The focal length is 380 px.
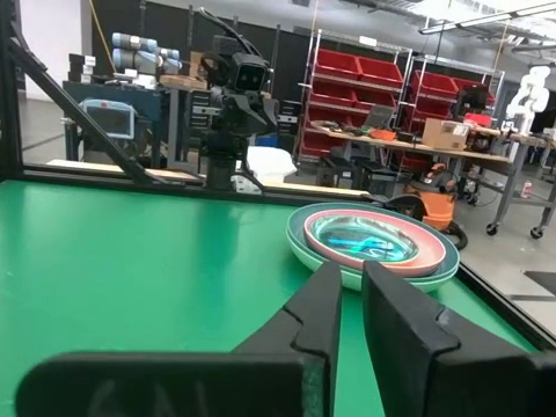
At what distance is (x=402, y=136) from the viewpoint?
11.226ft

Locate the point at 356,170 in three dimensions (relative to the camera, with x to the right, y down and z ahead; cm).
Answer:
(66.4, -31.6, 313.7)

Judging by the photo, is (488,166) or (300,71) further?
(300,71)

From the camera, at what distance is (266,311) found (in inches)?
16.08

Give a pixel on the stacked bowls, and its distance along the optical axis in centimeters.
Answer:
(351, 269), 43.2 centimeters

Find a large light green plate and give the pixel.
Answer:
(309, 261)

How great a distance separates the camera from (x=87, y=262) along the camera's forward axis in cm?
45.9

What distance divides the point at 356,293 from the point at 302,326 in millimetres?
417

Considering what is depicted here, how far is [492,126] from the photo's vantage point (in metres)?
3.99

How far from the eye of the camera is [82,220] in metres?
0.57

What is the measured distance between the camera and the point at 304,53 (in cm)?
398.6

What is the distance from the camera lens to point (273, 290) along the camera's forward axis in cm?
45.2

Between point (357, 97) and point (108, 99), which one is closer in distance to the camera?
point (108, 99)

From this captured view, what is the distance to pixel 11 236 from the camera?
49.4cm

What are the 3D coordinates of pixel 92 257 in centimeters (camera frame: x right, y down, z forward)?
(-22.2, 5.9, 47.2)

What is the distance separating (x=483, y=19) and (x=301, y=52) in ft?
8.85

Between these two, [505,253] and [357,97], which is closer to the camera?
[505,253]

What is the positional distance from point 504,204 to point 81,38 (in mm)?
4617

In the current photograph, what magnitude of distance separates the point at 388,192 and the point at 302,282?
2.91 m
